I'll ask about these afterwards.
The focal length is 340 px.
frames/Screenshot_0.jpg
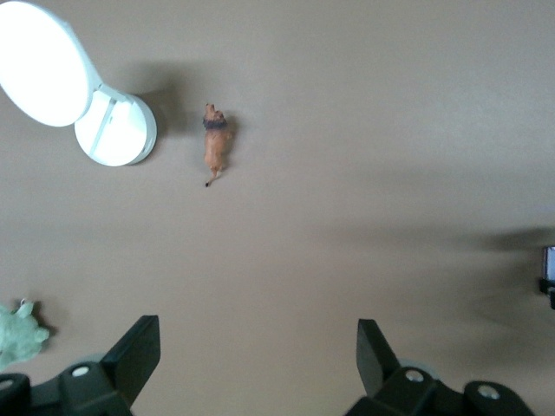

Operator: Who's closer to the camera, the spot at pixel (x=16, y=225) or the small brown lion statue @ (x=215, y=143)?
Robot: The small brown lion statue @ (x=215, y=143)
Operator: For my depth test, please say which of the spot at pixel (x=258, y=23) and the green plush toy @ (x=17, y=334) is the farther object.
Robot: The green plush toy @ (x=17, y=334)
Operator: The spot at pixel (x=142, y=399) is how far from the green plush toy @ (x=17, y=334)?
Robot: 10.1 inches
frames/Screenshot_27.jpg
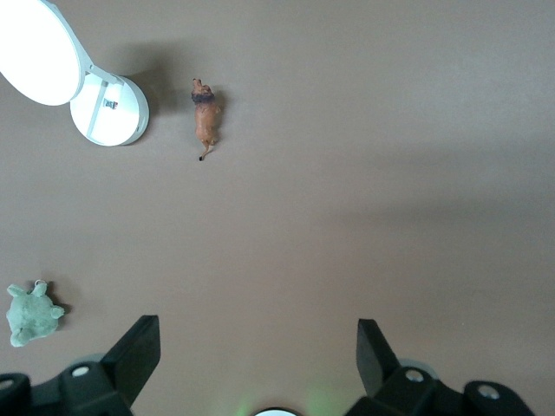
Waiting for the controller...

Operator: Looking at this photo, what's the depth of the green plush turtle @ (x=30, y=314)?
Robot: 25.2 inches
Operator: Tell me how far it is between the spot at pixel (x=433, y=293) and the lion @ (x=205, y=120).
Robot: 20.0 inches
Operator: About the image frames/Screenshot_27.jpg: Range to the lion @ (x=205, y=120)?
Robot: 20.6 inches
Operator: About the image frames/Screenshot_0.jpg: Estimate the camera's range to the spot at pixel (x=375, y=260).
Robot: 22.3 inches
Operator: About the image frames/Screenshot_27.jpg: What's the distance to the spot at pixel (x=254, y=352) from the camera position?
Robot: 26.6 inches
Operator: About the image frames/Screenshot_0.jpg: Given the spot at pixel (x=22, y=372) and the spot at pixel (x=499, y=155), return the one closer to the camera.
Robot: The spot at pixel (x=499, y=155)
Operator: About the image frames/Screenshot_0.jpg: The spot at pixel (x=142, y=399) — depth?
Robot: 25.7 inches
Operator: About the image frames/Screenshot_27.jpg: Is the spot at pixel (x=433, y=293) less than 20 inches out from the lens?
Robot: No
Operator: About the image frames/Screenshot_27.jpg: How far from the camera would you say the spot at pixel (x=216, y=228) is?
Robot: 24.3 inches
